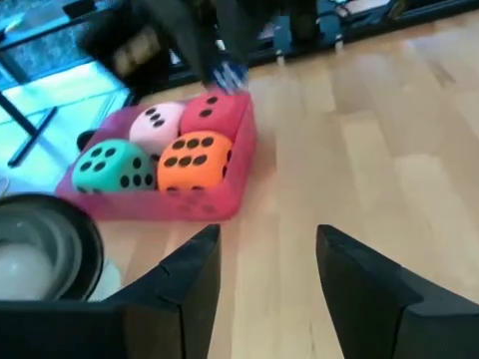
**Question:** If the photo were rotated a quarter turn clockwise, would the pink die at pixel (158,125) end up nearer the top or bottom?
**Answer:** top

**Question:** If the gripper moved sideways into the green die at pixel (113,168), which side of the gripper, right or left, would trail behind the contact, as the camera sees it?
**Answer:** right

**Question:** Suppose the red die at pixel (213,112) is centered in the frame; which way should the camera turn to center the green die at pixel (113,168) instead, right or left?
**Answer:** left

